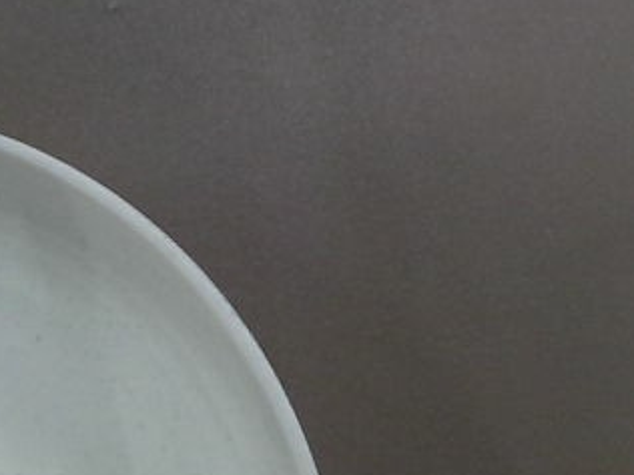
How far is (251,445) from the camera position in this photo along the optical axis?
180 mm

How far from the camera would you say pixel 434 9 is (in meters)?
0.198

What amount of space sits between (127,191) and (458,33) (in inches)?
3.05

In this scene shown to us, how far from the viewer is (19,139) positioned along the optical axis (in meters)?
0.197

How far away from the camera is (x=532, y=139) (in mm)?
195

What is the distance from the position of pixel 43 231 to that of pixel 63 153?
19 mm

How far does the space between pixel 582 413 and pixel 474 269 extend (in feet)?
0.116

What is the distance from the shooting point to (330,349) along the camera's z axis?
0.192 m

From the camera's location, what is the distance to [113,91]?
198 millimetres

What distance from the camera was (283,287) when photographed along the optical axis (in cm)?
19.3

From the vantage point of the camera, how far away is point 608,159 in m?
0.194

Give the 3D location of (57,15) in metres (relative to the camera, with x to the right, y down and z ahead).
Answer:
(-0.057, -0.049, 0.200)

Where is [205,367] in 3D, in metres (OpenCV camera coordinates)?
(-0.022, 0.026, 0.182)

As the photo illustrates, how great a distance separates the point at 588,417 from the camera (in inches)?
7.45

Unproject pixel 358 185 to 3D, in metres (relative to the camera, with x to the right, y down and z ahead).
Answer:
(0.008, -0.011, 0.195)

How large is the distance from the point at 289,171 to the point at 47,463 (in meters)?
0.079

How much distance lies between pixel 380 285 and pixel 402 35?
0.053 meters

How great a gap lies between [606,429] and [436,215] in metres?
0.054
